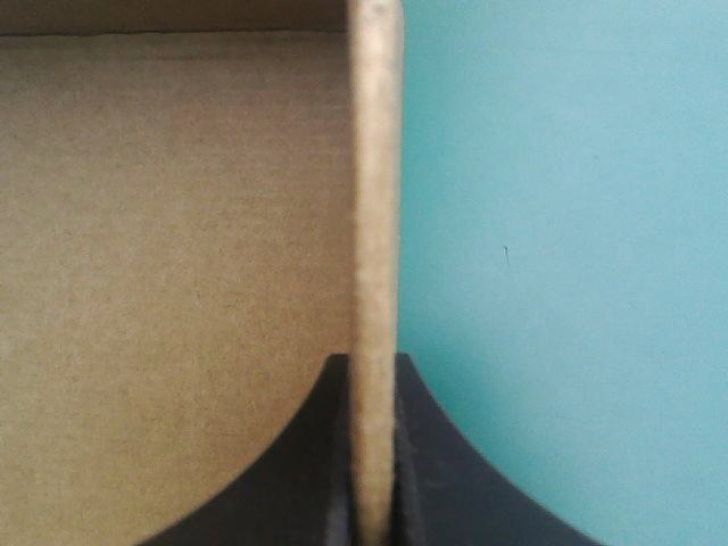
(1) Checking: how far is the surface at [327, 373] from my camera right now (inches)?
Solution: Approximately 4.2 inches
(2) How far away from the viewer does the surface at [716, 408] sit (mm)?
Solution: Approximately 314 millimetres
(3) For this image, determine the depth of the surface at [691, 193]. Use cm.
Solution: Approximately 35.8 centimetres
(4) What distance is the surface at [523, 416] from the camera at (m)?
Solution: Approximately 0.334 metres
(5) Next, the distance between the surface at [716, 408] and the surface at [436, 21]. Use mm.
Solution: Approximately 334 millimetres
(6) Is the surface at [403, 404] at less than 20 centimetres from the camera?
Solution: Yes
